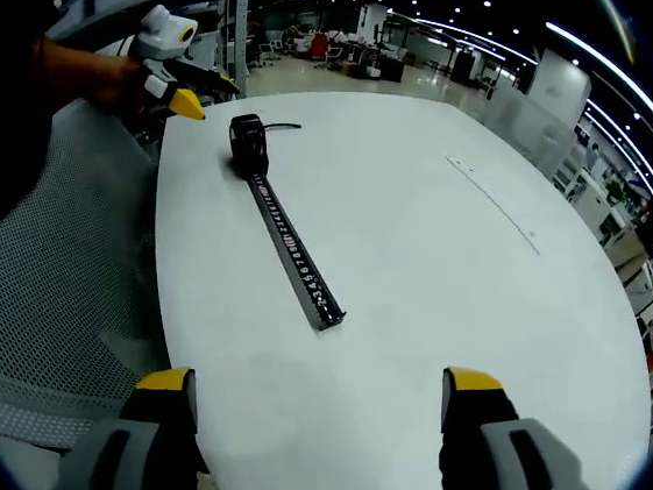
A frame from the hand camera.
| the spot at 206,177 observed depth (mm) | 344 |
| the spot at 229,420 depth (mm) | 156 |
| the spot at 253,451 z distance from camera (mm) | 143 |
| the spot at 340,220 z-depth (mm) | 317 |
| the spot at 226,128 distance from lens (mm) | 460 |
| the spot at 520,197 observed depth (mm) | 478 |
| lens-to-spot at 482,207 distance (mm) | 399 |
